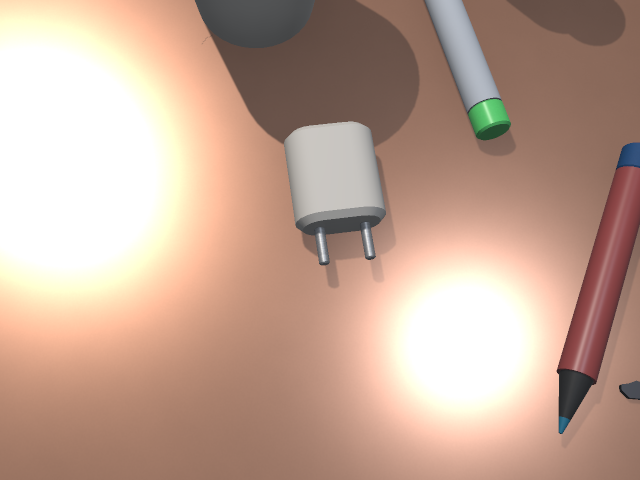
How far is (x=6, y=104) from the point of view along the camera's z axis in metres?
0.357

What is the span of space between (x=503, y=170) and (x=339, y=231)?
0.264 feet

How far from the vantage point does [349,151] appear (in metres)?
0.331

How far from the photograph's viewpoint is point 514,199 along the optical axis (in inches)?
13.83

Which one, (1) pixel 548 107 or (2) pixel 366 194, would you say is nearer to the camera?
(2) pixel 366 194

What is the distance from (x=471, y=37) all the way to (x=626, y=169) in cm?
9.0

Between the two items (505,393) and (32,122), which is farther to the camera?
(32,122)

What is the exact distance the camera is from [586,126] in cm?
36.6

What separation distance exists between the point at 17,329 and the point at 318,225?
0.420 feet

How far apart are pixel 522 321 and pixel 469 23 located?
0.138 meters

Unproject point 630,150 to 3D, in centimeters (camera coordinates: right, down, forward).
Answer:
(13.5, -3.9, 34.7)

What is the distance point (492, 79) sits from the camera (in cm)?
35.6

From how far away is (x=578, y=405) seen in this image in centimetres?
31.1

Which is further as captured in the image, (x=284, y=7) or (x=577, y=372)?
(x=284, y=7)

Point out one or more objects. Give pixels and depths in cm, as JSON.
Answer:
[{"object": "marker", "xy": [600, 287], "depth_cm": 32.3}]

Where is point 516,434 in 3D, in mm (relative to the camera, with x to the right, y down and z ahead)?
(77, 77, 316)

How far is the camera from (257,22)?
34.9cm

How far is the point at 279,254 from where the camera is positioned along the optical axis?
338 mm
